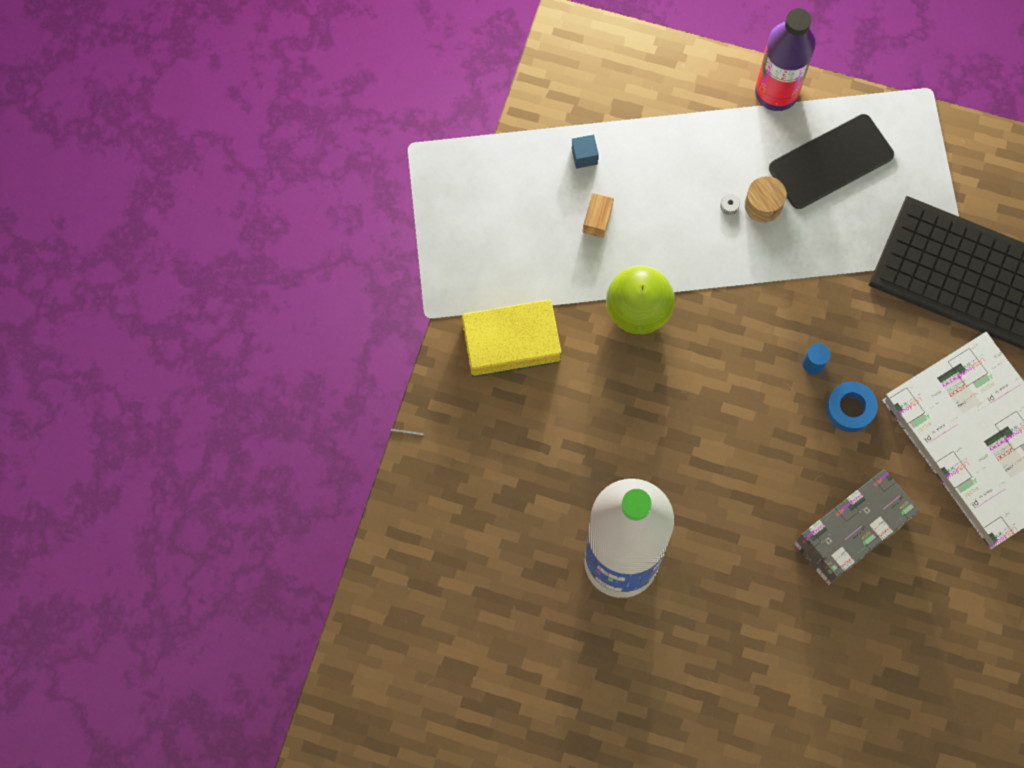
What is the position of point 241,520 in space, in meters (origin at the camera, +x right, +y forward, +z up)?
(-0.466, 2.767, -0.235)

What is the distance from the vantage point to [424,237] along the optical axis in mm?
2043

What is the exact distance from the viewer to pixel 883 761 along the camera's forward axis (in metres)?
1.85

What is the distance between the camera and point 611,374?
1988mm

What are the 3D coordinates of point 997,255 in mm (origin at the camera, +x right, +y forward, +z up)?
(606, 2007, 160)

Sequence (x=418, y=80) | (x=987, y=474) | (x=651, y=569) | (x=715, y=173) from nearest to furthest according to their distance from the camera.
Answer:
(x=651, y=569), (x=987, y=474), (x=715, y=173), (x=418, y=80)

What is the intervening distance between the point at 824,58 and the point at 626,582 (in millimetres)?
1533

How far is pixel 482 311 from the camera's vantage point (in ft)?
6.49

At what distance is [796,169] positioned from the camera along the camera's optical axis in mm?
2054

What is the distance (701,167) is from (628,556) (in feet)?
2.01

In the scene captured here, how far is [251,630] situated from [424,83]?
1.06 m

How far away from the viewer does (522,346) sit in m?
1.96

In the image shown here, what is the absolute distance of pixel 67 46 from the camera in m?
3.04

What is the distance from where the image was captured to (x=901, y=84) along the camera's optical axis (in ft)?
9.82

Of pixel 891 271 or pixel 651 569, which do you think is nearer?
pixel 651 569

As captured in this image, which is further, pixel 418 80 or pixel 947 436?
pixel 418 80

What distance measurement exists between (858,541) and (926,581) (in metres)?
0.12
